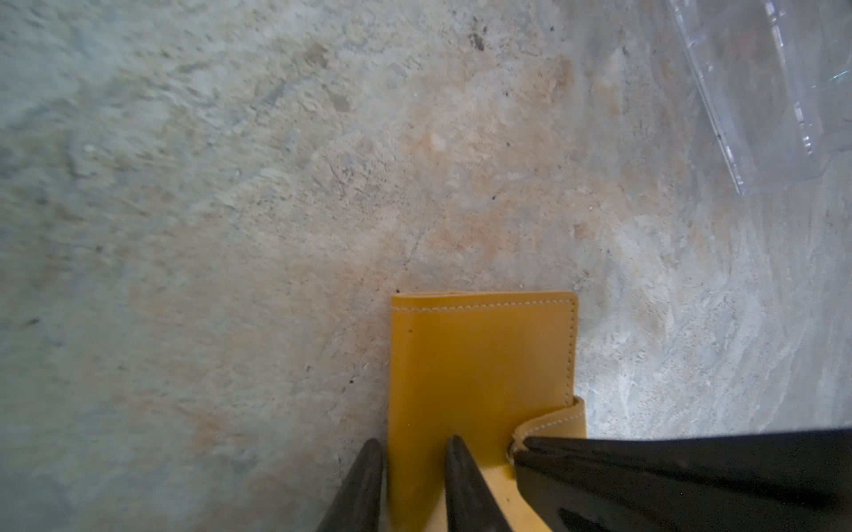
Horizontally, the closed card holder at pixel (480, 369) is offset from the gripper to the right.
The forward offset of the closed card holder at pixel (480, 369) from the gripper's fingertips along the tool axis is 1 centimetre.
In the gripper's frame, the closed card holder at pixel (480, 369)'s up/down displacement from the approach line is 2 centimetres up.
